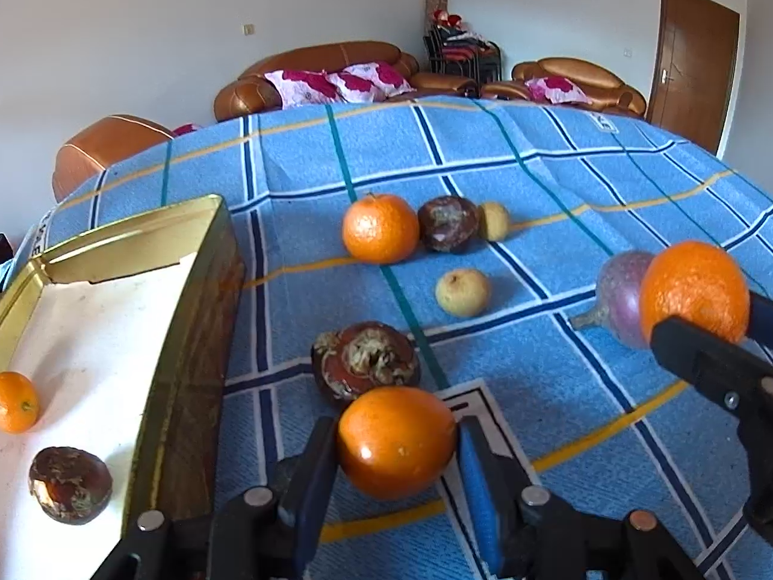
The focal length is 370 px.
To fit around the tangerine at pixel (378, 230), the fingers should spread forty-five millimetres.
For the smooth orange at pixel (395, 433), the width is thirty-five millimetres.
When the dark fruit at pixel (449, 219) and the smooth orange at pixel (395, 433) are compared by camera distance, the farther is the dark fruit.
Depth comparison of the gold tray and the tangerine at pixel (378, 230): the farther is the tangerine.
